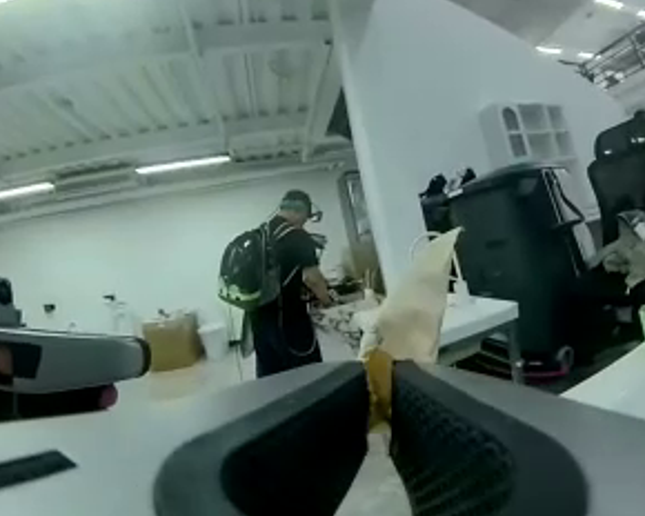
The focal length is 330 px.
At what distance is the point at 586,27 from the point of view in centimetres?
451.1

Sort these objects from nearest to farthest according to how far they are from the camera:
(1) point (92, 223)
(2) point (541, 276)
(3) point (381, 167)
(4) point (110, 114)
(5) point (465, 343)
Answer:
(5) point (465, 343) → (2) point (541, 276) → (3) point (381, 167) → (4) point (110, 114) → (1) point (92, 223)

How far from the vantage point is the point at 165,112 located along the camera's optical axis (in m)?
3.360

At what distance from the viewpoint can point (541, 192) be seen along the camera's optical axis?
1428 millimetres

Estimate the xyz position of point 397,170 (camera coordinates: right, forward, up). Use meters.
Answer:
(0.423, 1.850, 0.503)

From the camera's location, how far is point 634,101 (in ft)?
12.296

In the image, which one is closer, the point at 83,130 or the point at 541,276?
the point at 541,276

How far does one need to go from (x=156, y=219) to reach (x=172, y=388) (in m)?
2.424

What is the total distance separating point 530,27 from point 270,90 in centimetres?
595.3

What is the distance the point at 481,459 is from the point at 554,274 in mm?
1706

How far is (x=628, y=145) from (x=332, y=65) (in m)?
2.270

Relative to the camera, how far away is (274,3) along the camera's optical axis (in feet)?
6.525

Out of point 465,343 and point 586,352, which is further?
point 586,352

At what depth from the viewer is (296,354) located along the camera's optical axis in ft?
6.761

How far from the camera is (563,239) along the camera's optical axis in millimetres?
1422

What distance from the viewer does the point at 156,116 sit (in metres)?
3.414

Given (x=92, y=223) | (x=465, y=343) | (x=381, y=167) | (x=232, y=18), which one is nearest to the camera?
(x=465, y=343)

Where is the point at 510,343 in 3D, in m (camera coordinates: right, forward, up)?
(0.683, 1.135, -0.343)

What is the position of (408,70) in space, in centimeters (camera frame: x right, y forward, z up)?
(75.6, 270.7, 172.8)

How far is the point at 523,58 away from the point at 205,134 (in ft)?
12.812

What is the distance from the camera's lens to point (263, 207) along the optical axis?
5061 millimetres

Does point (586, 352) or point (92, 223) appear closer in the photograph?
point (586, 352)

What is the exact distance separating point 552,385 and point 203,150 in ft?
14.169
